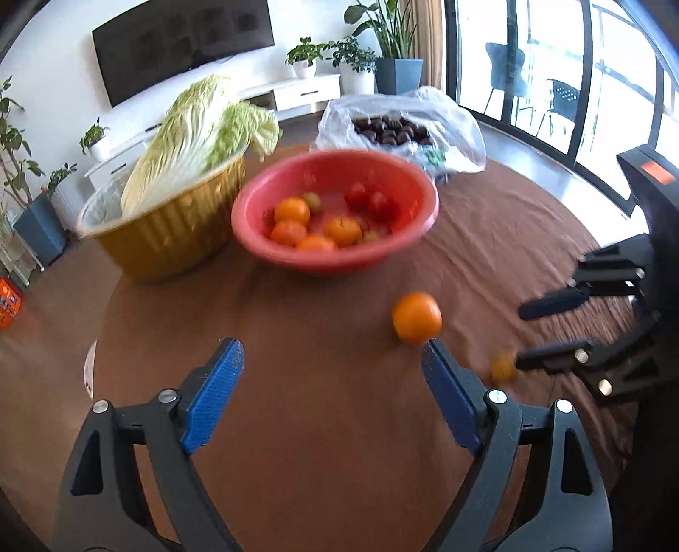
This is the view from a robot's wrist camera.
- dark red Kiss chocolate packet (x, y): Can't see any dark red Kiss chocolate packet.
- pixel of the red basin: (258, 237)
